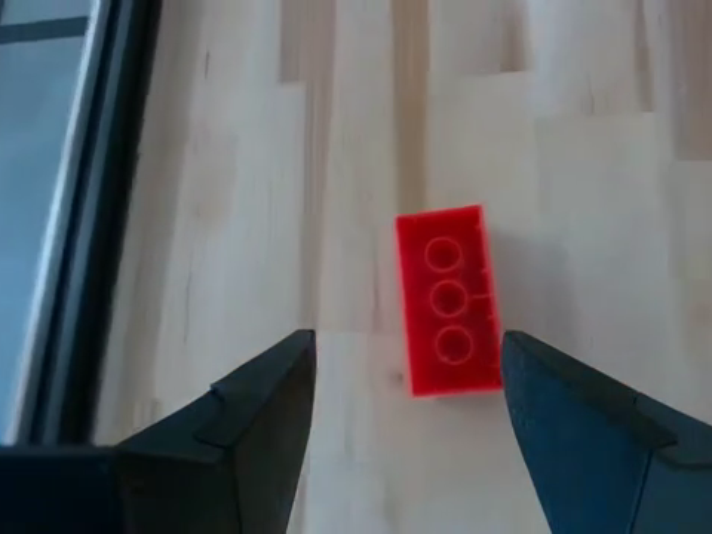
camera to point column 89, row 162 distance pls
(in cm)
22.6
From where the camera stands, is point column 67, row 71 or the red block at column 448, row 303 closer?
red block at column 448, row 303
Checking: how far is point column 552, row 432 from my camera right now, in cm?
8.3
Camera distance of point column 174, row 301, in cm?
21.5
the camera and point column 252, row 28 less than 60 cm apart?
Yep
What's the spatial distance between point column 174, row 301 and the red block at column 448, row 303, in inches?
4.8
